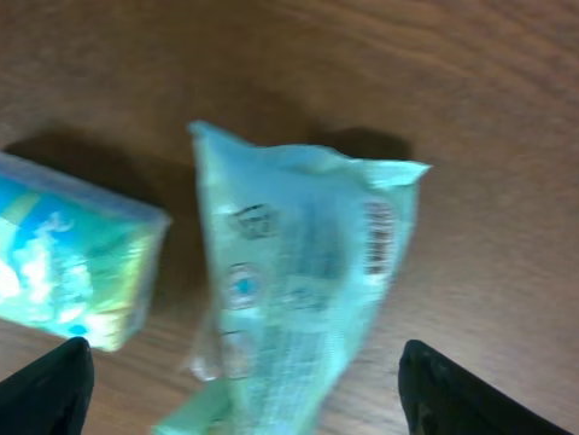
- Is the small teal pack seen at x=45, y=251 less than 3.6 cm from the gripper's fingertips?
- No
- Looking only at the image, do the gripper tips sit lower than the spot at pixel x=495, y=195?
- Yes
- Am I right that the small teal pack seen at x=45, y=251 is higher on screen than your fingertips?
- Yes
